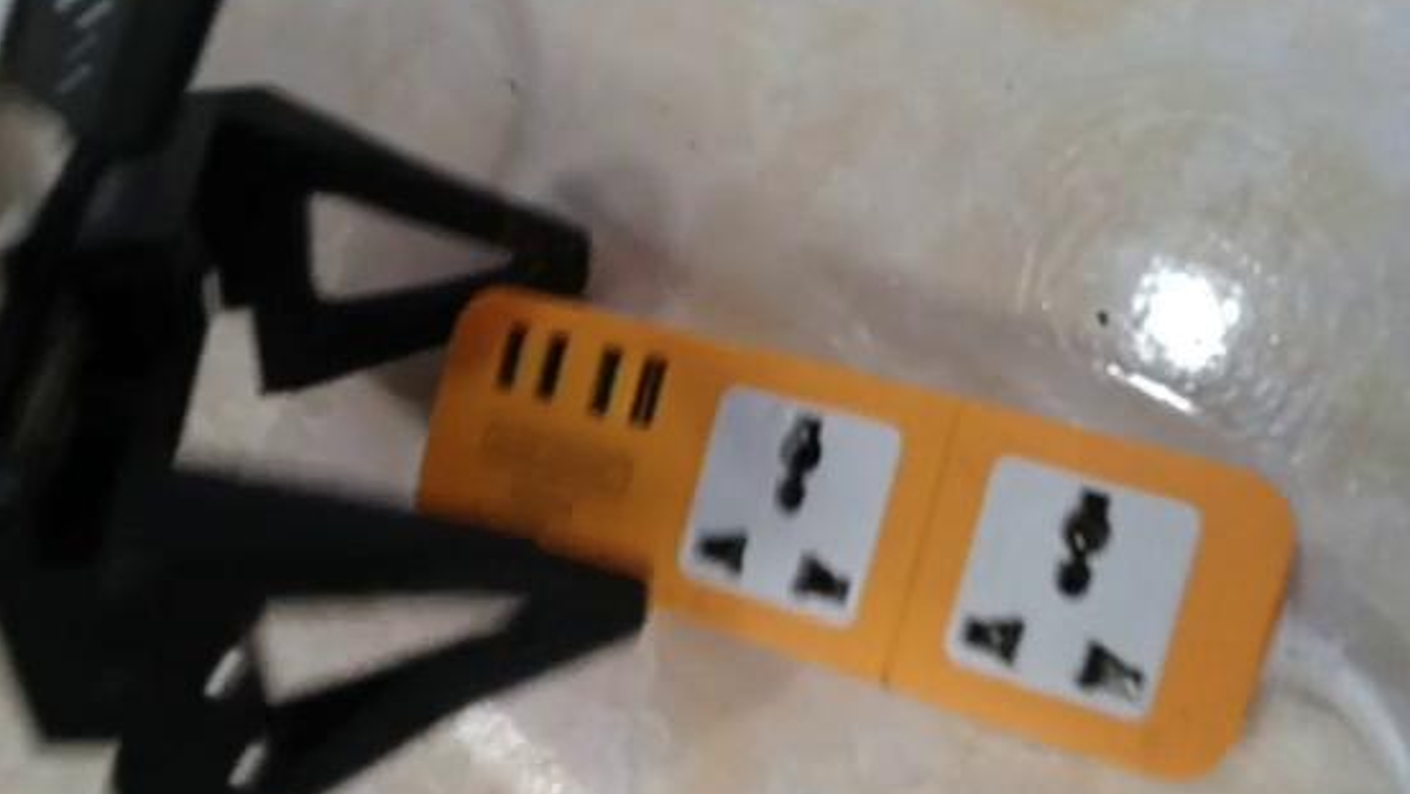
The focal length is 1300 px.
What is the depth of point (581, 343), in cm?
24.2
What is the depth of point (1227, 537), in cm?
18.3
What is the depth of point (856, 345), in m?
0.25
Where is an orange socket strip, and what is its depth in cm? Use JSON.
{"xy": [1066, 585], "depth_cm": 19.5}
